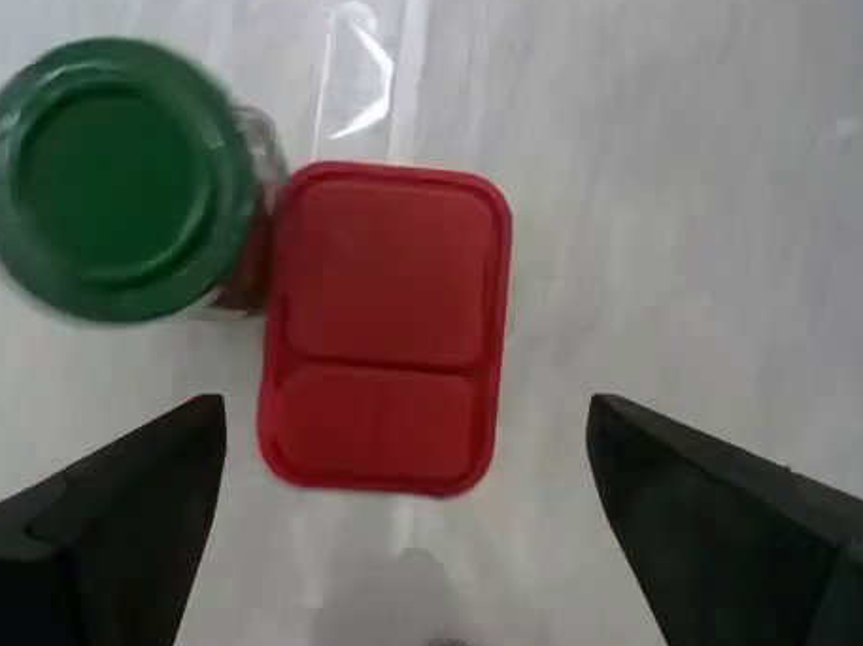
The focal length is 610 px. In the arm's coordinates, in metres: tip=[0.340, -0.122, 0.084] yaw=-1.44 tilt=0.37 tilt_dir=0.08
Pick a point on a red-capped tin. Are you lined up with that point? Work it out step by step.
Red-capped tin: pixel (386, 327)
Where the gripper would land: (408, 417)
Gap right in the picture ≈ -0.005 m
Gap up in the picture ≈ 0.018 m
Picture right, in the arm's axes = (cos(yaw), sin(yaw)) = (cos(-1.44), sin(-1.44)) = (0.130, -0.991)
Picture up, in the arm's axes = (-sin(yaw), cos(yaw)) = (0.991, 0.130)
Move = gap right · picture right + gap up · picture up = -0.005 · (0.130, -0.991) + 0.018 · (0.991, 0.130) = (0.017, 0.007) m
New position = tip + move = (0.340, -0.122) + (0.017, 0.007) = (0.357, -0.115) m
Distance to move = √(0.017² + 0.007²) = 0.018 m
Lined up (within 0.02 m)? 0.018 < 0.02, so yes
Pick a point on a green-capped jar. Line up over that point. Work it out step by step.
Green-capped jar: pixel (118, 178)
Where the gripper would land: (408, 417)
Gap right in the picture ≈ -0.046 m
Gap up in the picture ≈ 0.040 m
Picture right, in the arm's axes = (cos(yaw), sin(yaw)) = (cos(-1.44), sin(-1.44)) = (0.130, -0.991)
Picture up, in the arm's axes = (-sin(yaw), cos(yaw)) = (0.991, 0.130)
Move = gap right · picture right + gap up · picture up = -0.046 · (0.130, -0.991) + 0.040 · (0.991, 0.130) = (0.034, 0.051) m
New position = tip + move = (0.340, -0.122) + (0.034, 0.051) = (0.374, -0.071) m
Distance to move = √(0.034² + 0.051²) = 0.061 m
Already lined up (within 0.02 m)? 0.061 ≥ 0.02, so no
